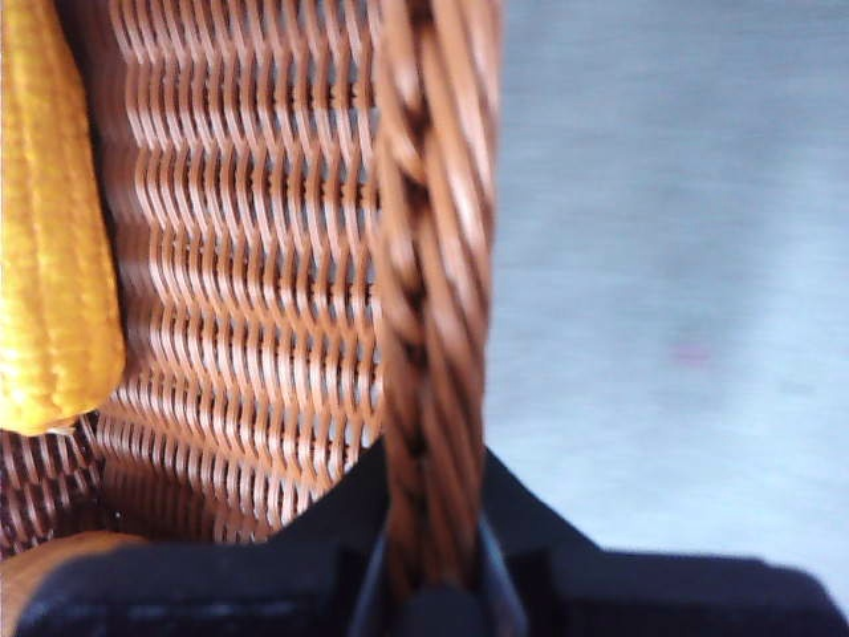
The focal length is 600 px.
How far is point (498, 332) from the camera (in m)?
0.248
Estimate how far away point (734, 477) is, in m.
0.239
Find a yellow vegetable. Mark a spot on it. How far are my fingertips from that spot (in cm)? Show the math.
Where the fingertips would meet: pixel (439, 460), depth ≈ 12.3 cm
Yellow vegetable: pixel (60, 325), depth ≈ 18.8 cm
Forward = object depth - fingertip depth = 18.8 - 12.3 = 6.5 cm
Right of the fingertips ≈ -11.8 cm
Down from the fingertips ≈ -2.7 cm
Straight-line distance = sqrt(forward^2 + right^2 + down^2) = sqrt(6.5^2 + (-11.8)^2 + (-2.7)^2) = 13.7 cm
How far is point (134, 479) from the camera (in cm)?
21.9
